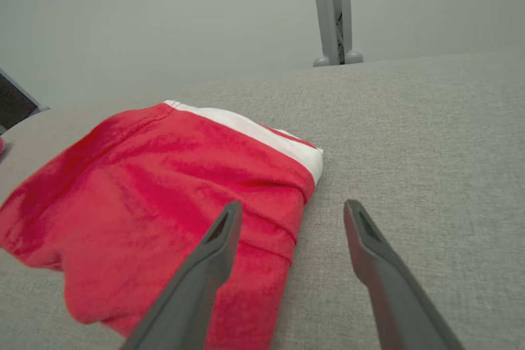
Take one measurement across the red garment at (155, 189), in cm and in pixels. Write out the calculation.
Real span ≈ 15.0 cm
Opposite edges: (114, 329), (181, 104)
Span in the image = sqrt((181 - 114)^2 + (329 - 104)^2) = 235 px
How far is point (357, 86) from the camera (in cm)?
26.3
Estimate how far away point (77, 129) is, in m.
0.346
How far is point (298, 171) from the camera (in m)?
0.157
